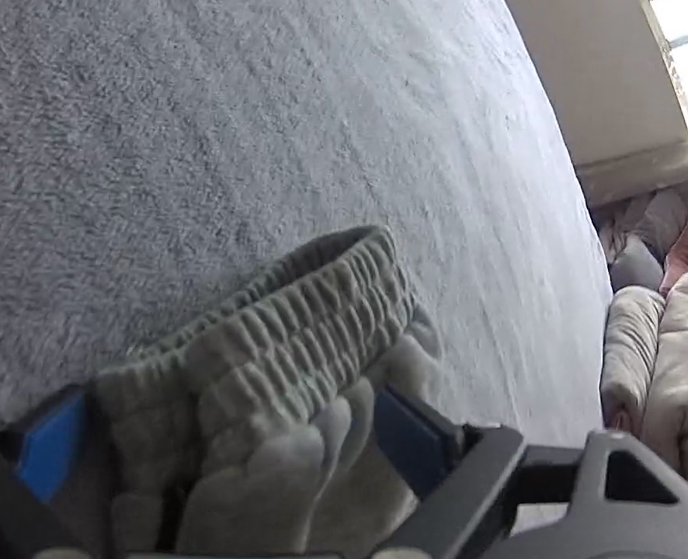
Input: What's the depth to the soft grey jersey sweatpants at 277,339 in inches? Digits only.
Output: 5.8
Input: What's the depth to the pale grey fleecy bed cover at 122,36 in inches? Digits only.
Output: 7.1
Input: What's the depth to the spot at pixel 219,379 in inches? Digits only.
Output: 5.3
Input: What's the depth to the spot at pixel 90,390 in inches? Digits only.
Output: 5.1
Input: What's the depth to the spot at pixel 39,392 in inches? Digits only.
Output: 5.1
